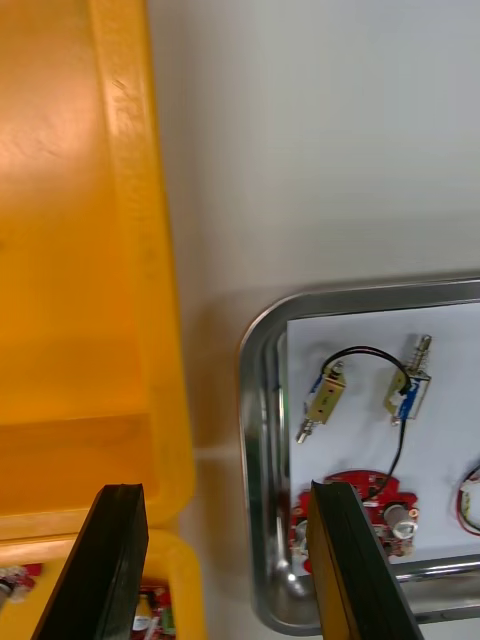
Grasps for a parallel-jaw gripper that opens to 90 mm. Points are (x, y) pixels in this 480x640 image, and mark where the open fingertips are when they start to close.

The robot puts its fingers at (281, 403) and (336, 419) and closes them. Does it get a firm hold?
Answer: Yes

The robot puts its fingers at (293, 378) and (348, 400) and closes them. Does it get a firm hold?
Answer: Yes

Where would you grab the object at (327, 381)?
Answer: [[289, 391], [341, 406]]

